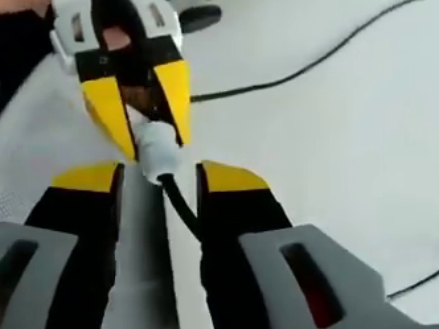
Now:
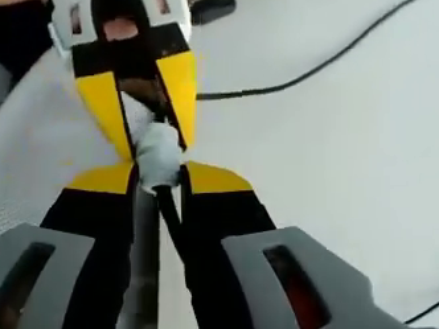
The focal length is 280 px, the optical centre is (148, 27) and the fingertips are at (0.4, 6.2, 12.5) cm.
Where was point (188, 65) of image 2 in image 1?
[182, 72]
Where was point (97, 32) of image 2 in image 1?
[98, 40]
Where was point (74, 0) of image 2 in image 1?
[76, 10]
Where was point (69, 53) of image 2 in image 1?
[72, 59]
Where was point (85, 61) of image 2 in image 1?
[87, 66]
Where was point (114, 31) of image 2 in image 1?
[110, 39]
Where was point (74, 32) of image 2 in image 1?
[76, 39]
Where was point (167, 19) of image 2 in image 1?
[162, 31]
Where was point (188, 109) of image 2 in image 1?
[183, 110]
